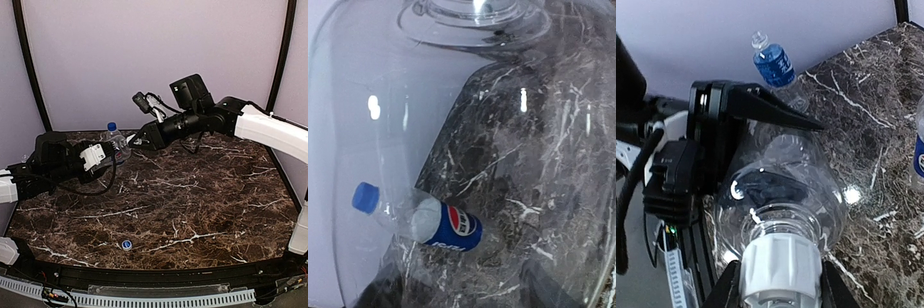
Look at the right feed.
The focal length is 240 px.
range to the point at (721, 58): 0.566 m
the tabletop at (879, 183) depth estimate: 0.381 m
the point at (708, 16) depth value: 0.481 m
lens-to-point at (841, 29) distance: 0.594 m
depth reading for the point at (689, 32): 0.494 m
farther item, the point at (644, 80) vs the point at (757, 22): the point at (757, 22)
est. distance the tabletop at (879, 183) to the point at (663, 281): 0.484 m
